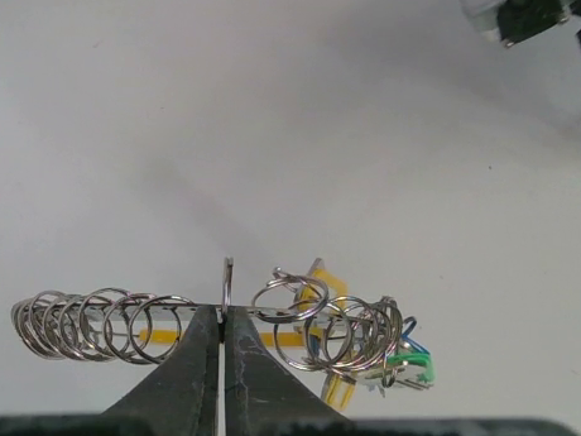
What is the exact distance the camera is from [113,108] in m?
0.497

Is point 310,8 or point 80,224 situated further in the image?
point 310,8

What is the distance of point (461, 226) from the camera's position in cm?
39.3

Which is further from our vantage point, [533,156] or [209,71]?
[209,71]

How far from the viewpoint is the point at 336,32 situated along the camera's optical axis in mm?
478

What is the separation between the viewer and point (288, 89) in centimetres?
46.6

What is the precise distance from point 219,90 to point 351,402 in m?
0.282

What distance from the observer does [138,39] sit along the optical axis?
0.522 meters

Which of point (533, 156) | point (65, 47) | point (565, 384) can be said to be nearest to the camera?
point (565, 384)

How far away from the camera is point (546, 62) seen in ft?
1.405

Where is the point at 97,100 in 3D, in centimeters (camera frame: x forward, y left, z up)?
(50.5, 18.2, 11.1)

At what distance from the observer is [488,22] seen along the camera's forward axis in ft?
0.762

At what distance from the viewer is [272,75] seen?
474 mm

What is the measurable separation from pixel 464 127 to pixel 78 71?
1.173 ft

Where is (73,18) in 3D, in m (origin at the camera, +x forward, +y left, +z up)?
(0.551, 0.224, 0.205)

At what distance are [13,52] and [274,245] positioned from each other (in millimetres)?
366

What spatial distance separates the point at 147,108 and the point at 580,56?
345mm

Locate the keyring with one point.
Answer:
(95, 322)
